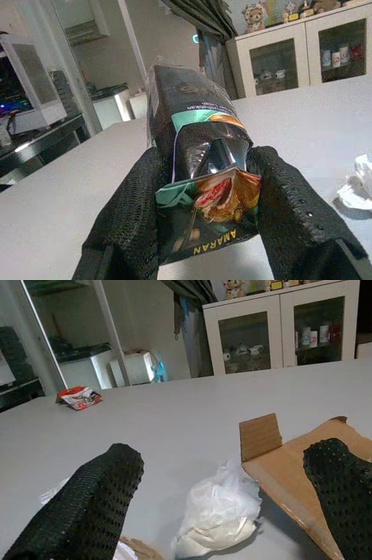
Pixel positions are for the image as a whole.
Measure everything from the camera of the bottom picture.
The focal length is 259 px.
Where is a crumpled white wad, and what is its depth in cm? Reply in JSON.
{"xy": [217, 518], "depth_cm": 16.0}
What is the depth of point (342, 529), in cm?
7.9
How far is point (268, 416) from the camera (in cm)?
19.8
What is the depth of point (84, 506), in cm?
6.1
